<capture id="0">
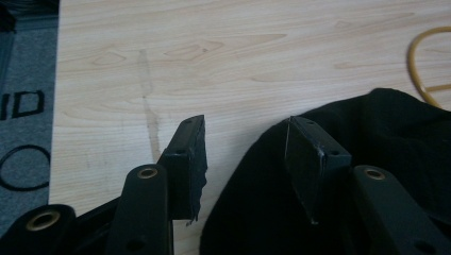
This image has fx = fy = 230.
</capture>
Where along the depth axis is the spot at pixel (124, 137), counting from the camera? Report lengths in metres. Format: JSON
{"estimate_m": 0.189}
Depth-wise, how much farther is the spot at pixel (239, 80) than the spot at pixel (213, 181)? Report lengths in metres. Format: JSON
{"estimate_m": 0.044}
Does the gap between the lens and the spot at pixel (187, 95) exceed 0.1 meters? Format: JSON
{"estimate": true}
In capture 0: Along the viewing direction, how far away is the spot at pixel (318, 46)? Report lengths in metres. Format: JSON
{"estimate_m": 0.250}
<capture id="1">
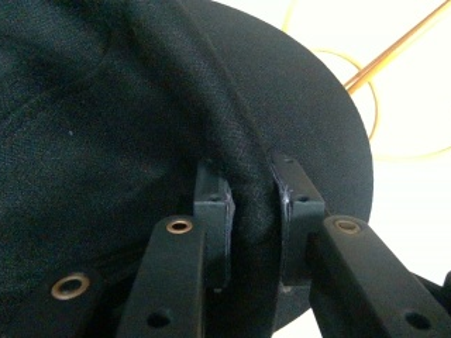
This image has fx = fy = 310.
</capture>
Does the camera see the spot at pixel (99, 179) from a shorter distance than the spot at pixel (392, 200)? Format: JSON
{"estimate": true}
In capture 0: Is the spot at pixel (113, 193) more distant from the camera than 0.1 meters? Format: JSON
{"estimate": true}
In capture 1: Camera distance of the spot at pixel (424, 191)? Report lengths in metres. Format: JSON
{"estimate_m": 0.383}
